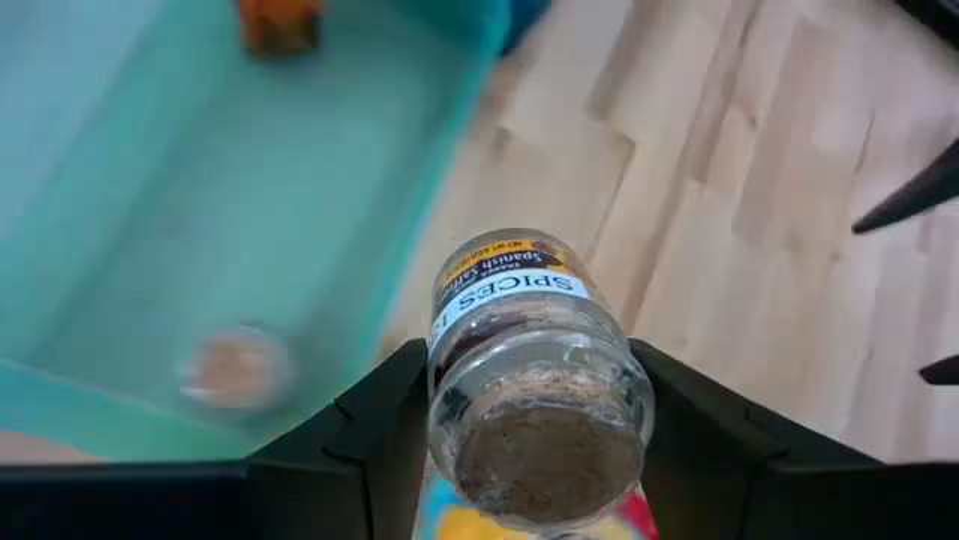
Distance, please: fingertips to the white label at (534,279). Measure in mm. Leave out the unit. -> 25
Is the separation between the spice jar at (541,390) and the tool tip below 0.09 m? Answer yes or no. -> Yes
